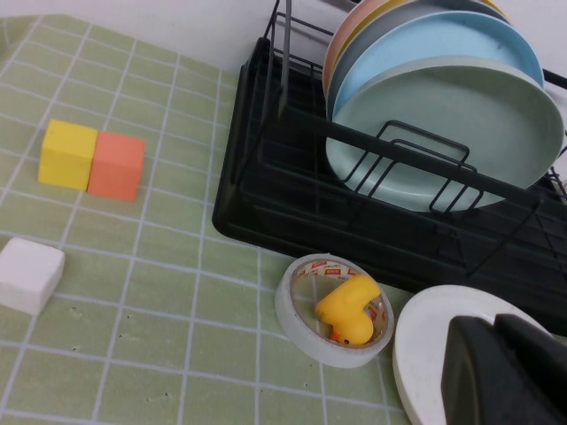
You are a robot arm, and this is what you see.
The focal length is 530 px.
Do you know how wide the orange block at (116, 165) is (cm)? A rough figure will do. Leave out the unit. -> 4
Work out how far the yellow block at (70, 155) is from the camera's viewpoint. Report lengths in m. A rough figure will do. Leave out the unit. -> 0.41
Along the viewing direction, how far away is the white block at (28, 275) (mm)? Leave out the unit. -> 338
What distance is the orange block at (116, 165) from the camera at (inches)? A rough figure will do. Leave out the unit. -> 17
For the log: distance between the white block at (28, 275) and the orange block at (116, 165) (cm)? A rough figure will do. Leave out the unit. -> 12
